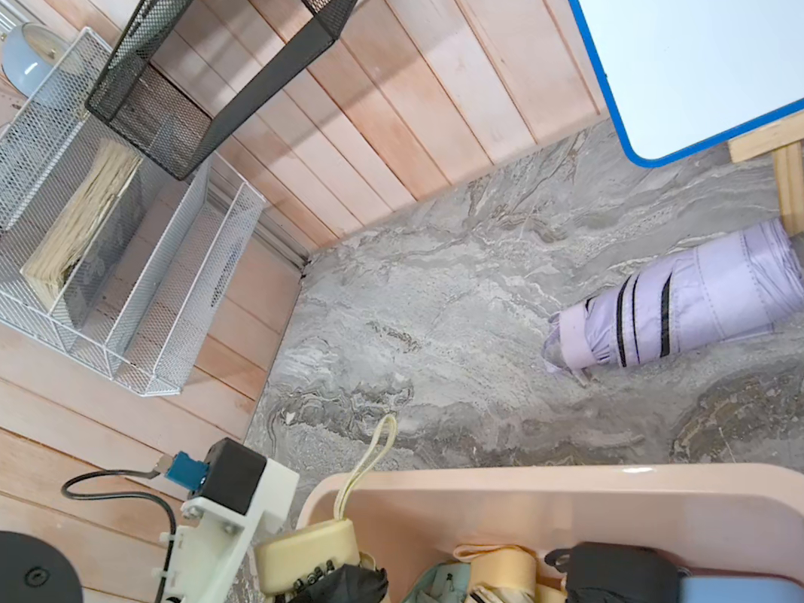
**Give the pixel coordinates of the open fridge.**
I can't see the open fridge here.

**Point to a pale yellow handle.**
x=312, y=550

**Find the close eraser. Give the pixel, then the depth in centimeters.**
This photo doesn't show any close eraser.

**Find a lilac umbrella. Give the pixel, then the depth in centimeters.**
x=682, y=300, 35.1 centimetres

